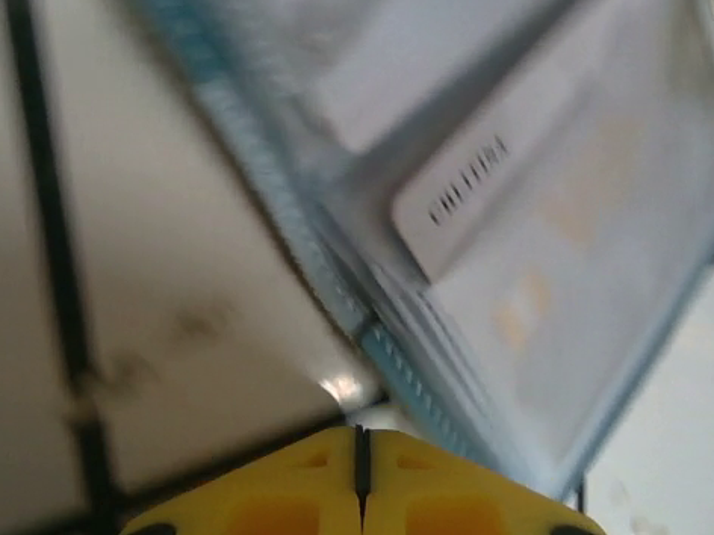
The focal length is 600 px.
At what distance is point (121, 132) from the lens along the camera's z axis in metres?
0.070

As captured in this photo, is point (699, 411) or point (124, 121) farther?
point (699, 411)

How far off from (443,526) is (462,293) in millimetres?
44

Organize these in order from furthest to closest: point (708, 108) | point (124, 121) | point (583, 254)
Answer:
point (708, 108) → point (583, 254) → point (124, 121)

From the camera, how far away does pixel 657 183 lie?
0.142 meters

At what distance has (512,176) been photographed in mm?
110

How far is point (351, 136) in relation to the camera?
3.48 inches

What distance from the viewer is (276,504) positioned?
71 mm

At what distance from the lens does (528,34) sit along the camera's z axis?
108mm

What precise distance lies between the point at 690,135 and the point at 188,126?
5.12 inches

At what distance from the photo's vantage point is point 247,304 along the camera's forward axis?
0.083 meters

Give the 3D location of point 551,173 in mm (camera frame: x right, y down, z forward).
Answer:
(38, -19, 117)

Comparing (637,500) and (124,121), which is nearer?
(124,121)

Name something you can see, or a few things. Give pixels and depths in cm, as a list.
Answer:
- card holder (525, 179): 11.2 cm

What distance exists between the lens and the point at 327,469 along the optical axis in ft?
0.258

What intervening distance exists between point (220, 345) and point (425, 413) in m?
0.042

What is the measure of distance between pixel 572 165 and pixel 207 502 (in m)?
0.093

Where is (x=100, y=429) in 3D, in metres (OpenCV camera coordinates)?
(-0.031, 0.020, 0.073)
